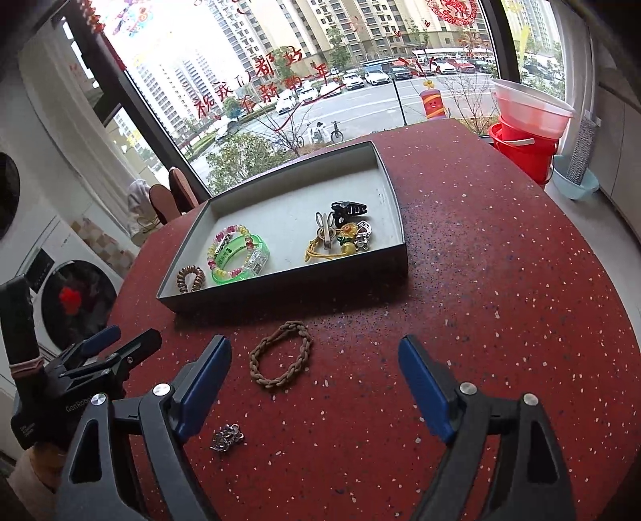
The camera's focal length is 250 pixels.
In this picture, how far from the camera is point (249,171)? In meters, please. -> 1.199 meters.
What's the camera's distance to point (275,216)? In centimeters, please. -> 33.0 centimeters.
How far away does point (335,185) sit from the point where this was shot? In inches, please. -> 12.7 inches.
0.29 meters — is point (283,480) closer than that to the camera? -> Yes.
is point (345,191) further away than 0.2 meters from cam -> Yes.
